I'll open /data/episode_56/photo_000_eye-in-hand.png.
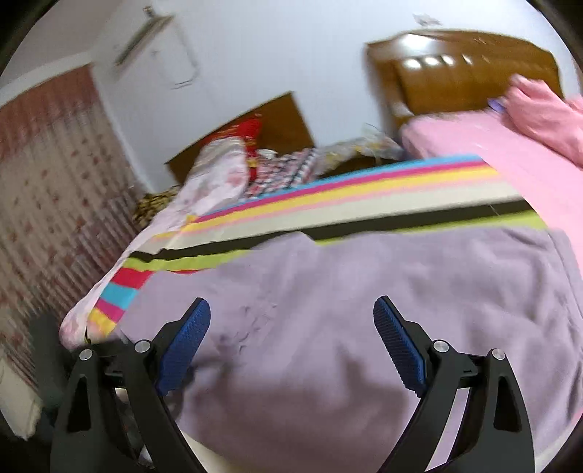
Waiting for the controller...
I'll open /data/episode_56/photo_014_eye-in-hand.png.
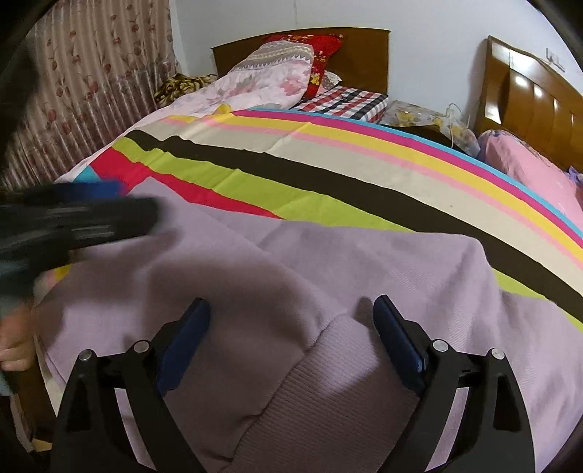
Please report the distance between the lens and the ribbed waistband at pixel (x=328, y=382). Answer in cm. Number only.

7.7

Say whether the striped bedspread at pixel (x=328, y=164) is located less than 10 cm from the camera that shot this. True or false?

false

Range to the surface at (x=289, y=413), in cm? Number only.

7.0

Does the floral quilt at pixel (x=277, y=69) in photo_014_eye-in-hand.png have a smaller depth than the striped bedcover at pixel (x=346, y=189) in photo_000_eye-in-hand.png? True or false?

false

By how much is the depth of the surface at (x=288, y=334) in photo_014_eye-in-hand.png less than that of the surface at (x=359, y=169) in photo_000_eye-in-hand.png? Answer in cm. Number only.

114.1

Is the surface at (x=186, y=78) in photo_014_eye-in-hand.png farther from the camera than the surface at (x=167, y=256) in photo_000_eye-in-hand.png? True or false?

true

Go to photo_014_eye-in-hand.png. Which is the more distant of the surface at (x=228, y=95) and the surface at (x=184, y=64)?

surface at (x=184, y=64)

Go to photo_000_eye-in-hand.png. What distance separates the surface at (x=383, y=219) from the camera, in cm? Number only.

31.6

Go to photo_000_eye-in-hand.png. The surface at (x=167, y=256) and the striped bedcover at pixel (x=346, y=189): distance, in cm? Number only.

48.1

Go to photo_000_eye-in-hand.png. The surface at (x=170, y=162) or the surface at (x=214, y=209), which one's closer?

surface at (x=214, y=209)

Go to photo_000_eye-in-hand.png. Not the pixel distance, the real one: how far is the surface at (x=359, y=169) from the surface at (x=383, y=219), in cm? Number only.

103.1

